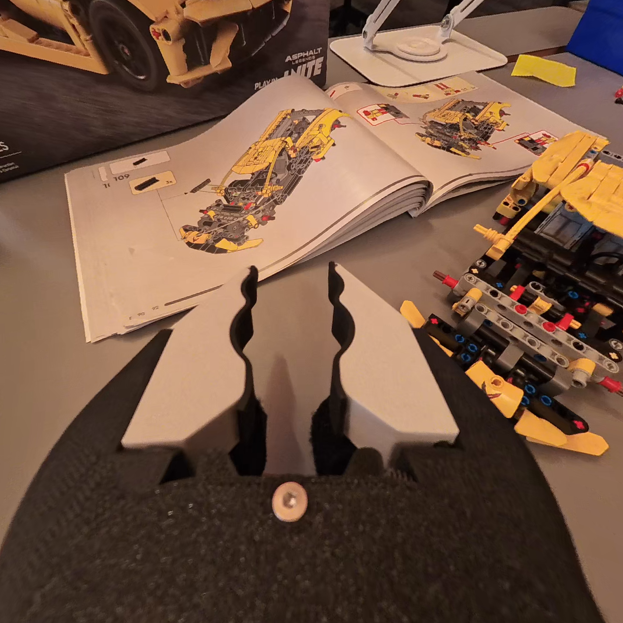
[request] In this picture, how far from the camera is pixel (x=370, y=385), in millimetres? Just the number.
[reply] 77
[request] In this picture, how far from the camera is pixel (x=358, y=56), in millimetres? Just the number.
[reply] 413
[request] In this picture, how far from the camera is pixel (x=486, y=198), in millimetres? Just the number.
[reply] 272
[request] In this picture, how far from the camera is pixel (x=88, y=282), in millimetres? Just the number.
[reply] 204
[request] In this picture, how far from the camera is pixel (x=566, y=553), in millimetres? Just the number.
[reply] 52
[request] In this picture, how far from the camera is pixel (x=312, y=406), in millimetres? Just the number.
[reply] 173
